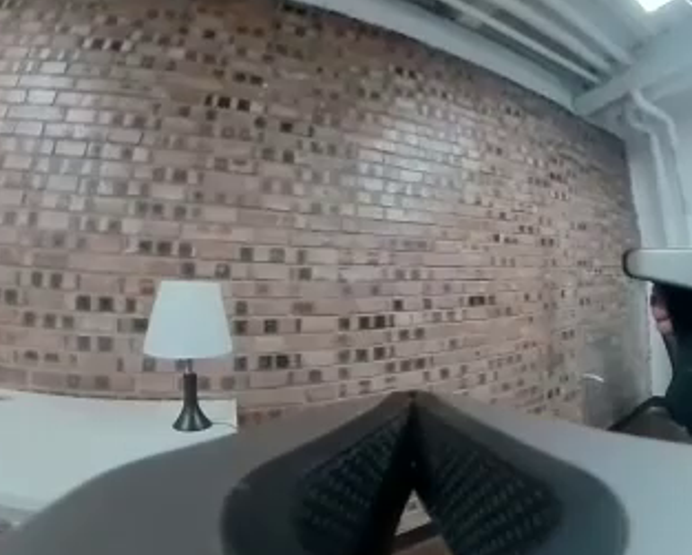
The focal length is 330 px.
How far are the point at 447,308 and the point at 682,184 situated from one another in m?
2.17

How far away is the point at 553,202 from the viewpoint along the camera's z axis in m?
1.73

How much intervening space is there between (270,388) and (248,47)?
1303mm

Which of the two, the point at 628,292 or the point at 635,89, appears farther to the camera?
the point at 628,292

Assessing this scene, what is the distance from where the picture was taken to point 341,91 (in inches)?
51.01

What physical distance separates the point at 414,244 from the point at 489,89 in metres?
1.11

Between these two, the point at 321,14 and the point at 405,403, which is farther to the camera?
the point at 321,14

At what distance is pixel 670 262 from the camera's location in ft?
0.56

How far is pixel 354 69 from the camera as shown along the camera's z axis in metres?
1.32

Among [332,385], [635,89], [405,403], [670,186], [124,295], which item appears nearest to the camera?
[405,403]

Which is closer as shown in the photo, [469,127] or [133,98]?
[133,98]

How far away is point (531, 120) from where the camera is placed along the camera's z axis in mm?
1733

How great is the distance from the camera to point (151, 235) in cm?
104.6

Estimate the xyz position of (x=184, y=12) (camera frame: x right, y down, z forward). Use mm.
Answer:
(-709, -1040, 1076)

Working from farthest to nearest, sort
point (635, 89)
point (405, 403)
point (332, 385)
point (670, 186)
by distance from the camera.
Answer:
point (670, 186) → point (635, 89) → point (332, 385) → point (405, 403)

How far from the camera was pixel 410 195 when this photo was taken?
1381 mm

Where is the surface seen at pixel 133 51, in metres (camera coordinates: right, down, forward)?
(-0.840, -0.805, 1.016)

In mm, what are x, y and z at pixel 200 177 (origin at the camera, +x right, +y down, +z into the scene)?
(-512, -330, 1103)

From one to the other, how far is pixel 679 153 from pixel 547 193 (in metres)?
1.41

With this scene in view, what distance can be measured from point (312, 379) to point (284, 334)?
18.9cm

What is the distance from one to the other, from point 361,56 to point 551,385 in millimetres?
1990

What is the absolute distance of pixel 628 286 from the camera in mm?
2027

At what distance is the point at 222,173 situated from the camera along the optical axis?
1129mm
